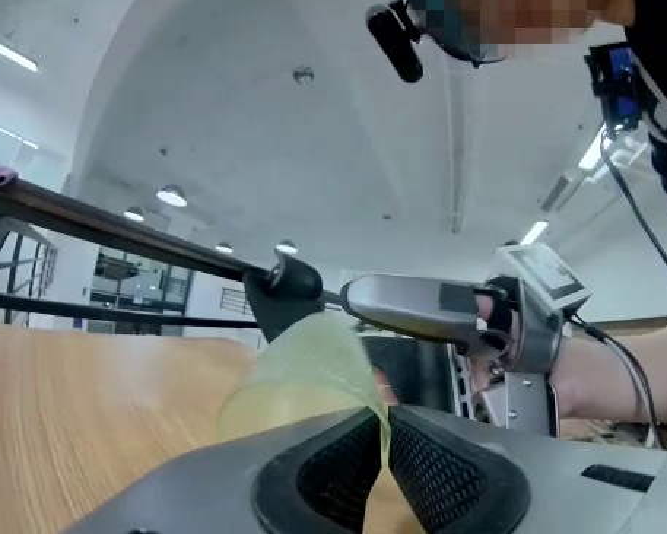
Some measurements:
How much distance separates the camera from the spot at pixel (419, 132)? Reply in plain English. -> The camera sees the spot at pixel (419, 132) at a depth of 287.1 cm.
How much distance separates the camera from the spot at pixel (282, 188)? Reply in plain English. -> The camera sees the spot at pixel (282, 188) at a depth of 504.7 cm.
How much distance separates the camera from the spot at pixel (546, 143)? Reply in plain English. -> The camera sees the spot at pixel (546, 143) at a depth of 198.6 cm.
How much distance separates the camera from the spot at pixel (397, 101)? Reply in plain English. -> The camera sees the spot at pixel (397, 101) at a depth of 248.9 cm.
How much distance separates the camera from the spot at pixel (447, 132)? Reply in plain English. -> The camera sees the spot at pixel (447, 132) at a depth of 265.3 cm.
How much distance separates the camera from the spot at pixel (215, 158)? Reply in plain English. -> The camera sees the spot at pixel (215, 158) at a depth of 408.2 cm.
